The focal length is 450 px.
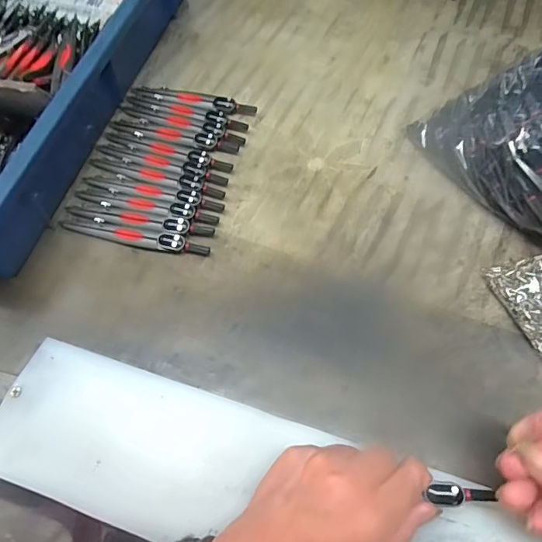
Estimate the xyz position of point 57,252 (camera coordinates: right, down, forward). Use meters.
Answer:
(-0.178, -0.015, 0.372)

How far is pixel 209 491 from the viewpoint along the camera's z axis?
282mm

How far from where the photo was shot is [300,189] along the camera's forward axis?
40.4 cm

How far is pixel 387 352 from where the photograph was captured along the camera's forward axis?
13.20 inches

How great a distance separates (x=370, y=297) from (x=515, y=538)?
0.583 feet

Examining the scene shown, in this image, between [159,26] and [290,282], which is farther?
[159,26]

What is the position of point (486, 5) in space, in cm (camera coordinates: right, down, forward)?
(25.0, -30.7, 51.9)

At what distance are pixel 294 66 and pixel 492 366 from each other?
0.356 metres

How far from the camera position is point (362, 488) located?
23.4 centimetres

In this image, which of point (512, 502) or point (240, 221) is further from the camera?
point (240, 221)

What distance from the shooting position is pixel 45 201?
0.368 metres

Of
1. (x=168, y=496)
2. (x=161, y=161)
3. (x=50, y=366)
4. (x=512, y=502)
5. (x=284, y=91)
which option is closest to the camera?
(x=512, y=502)

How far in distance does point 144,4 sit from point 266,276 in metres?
0.291

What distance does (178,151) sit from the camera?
41.3 cm

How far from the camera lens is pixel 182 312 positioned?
0.349m

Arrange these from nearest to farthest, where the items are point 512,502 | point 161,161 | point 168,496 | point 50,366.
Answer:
point 512,502 → point 168,496 → point 50,366 → point 161,161

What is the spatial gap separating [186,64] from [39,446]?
38.8cm

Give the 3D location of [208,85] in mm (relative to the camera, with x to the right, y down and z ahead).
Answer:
(-65, -193, 465)

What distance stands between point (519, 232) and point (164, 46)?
1.340 feet

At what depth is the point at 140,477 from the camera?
0.943 ft

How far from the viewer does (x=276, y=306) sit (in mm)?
353

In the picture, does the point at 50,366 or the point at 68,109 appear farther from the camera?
the point at 68,109

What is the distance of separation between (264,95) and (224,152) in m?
0.090
